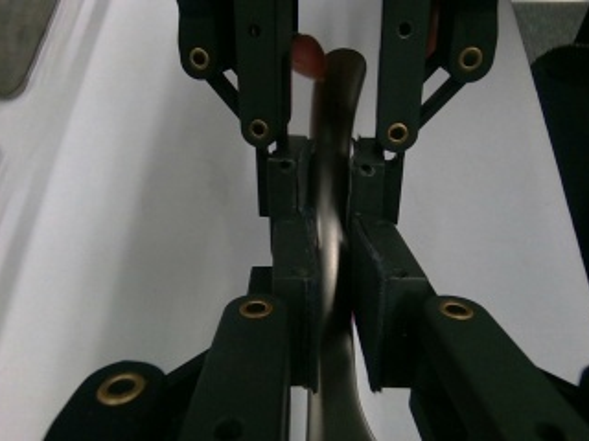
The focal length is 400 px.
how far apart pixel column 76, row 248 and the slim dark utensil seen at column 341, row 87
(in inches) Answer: roughly 5.3 in
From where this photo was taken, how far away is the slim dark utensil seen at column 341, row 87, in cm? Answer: Roughly 12.0 cm.
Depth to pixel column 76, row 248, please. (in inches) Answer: Close to 7.0 in.
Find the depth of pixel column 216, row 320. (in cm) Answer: That's 16.0 cm.
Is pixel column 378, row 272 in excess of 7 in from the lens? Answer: No
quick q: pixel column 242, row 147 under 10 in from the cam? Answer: Yes
